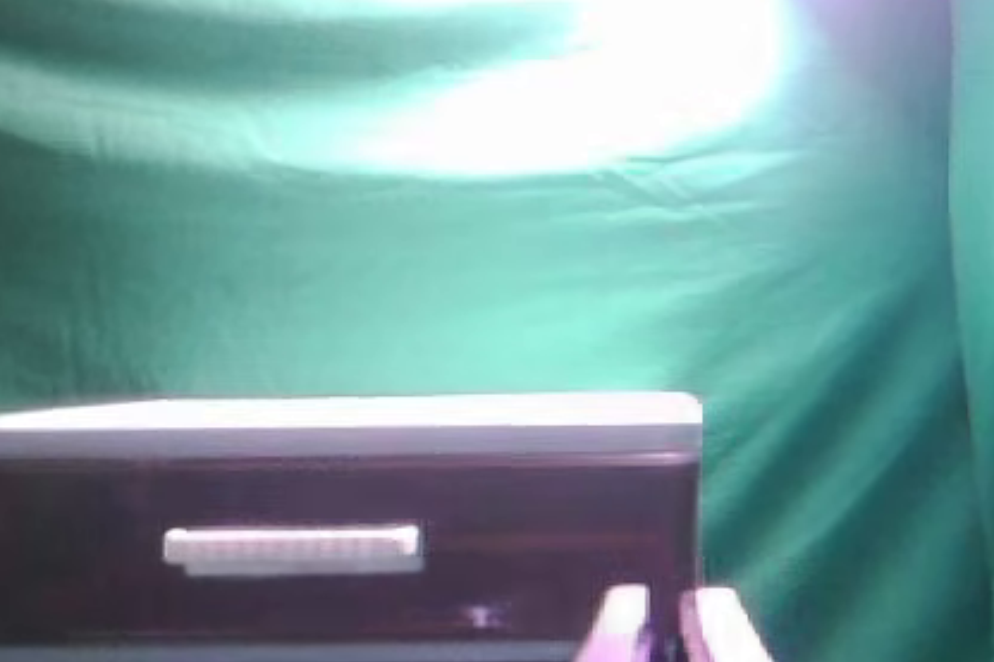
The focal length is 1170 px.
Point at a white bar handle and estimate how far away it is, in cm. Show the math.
Pixel: (347, 550)
Edges: (163, 553), (421, 549)
Size in pixels = √((421 - 163)² + (553 - 549)²) = 258 px
Actual size ≈ 10.3 cm
Distance = focal length × actual size / size in pixels = 1170 × 10.3 / 258 = 46.7 cm
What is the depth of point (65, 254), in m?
0.682
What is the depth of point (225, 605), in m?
0.470
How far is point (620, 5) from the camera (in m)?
0.703
